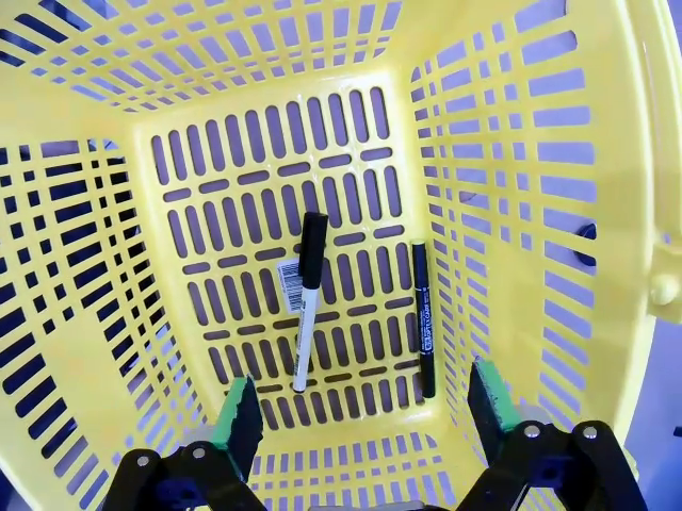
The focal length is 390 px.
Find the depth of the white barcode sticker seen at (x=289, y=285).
27cm
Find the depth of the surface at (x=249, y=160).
24cm
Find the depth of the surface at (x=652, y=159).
7cm
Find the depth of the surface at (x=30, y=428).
12cm
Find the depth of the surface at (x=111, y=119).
20cm
